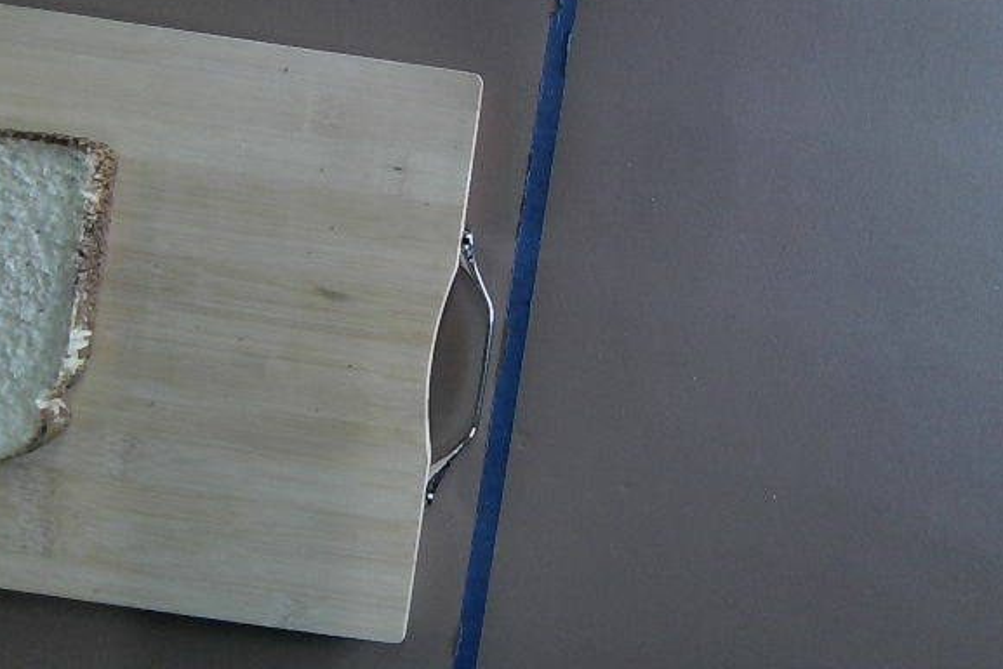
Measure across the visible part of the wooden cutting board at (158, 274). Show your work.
Actual size ≈ 24.7 cm
Edge pixels: (112, 602), (193, 34)
Size in pixels = √((193 − 112)² + (602 − 34)²) = 574 px
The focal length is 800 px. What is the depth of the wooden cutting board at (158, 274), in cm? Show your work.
Distance = focal length × actual size / size in pixels = 800 × 24.7 / 574 = 34.4 cm
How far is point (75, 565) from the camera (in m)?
0.347
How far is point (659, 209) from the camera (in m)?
0.355
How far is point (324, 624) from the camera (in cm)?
34.8
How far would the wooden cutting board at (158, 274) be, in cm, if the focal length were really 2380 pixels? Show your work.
Distance = focal length × actual size / size in pixels = 2380 × 24.7 / 574 = 102.4 cm
